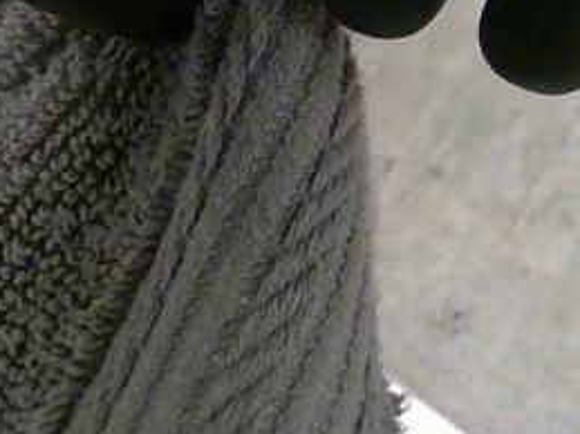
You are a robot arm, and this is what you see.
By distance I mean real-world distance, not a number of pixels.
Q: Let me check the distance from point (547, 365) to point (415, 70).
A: Estimated: 25.7 centimetres.
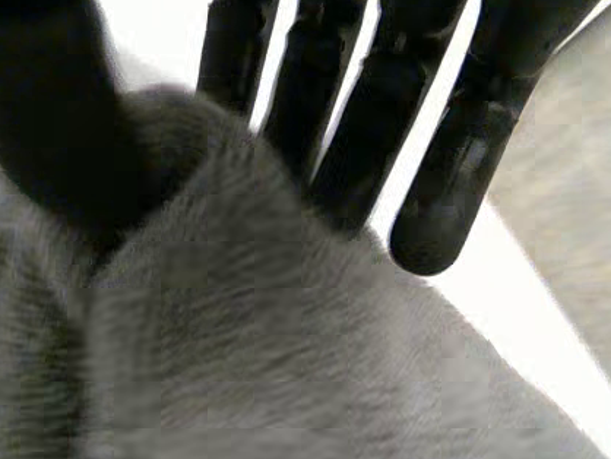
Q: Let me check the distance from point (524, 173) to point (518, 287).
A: Estimated: 21.9 centimetres.
